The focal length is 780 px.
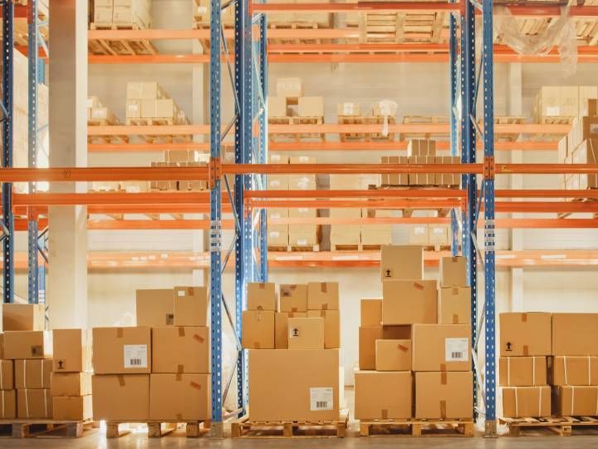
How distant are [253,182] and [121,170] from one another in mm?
2675

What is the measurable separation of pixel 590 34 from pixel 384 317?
6209mm

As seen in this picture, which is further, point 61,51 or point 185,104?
point 185,104

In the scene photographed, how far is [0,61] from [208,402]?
5.04 meters

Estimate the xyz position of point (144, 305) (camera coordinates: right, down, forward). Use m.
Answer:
(-1.59, 0.84, 8.20)

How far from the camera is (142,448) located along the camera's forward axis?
24.7 feet

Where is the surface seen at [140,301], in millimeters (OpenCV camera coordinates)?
(-1621, 791, 8182)

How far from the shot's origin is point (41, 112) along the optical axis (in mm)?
11291

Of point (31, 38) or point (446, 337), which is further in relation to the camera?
point (31, 38)

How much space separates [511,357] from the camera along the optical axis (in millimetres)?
8167

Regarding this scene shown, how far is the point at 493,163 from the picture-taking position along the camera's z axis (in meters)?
8.00

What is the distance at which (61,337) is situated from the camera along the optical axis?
8.42 m

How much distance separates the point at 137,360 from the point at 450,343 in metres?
3.19

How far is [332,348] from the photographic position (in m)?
8.07

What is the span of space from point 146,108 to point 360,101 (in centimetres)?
420

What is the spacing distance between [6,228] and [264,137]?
3820mm

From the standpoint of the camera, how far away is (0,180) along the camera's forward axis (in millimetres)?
8315

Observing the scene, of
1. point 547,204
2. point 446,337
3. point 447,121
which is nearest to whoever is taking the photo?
point 446,337

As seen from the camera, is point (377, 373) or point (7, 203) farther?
point (7, 203)

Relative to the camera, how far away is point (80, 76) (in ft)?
32.5

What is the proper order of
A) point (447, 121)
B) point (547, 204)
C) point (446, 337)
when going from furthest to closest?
point (447, 121), point (547, 204), point (446, 337)

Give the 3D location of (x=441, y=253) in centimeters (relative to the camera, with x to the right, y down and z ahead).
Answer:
(252, 51, 1370)

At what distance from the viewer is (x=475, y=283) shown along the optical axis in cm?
896
